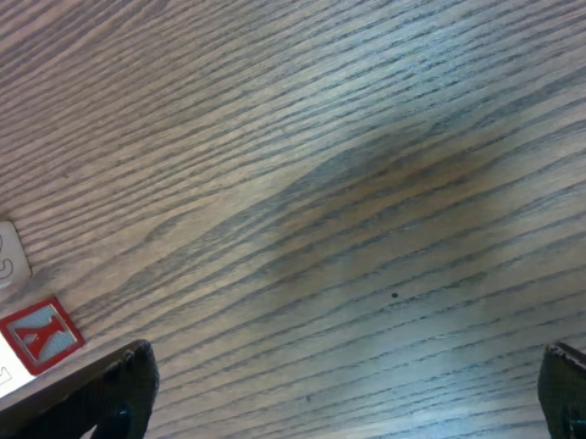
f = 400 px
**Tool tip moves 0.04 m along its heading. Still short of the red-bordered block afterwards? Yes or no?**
Yes

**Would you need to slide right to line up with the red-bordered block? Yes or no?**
No

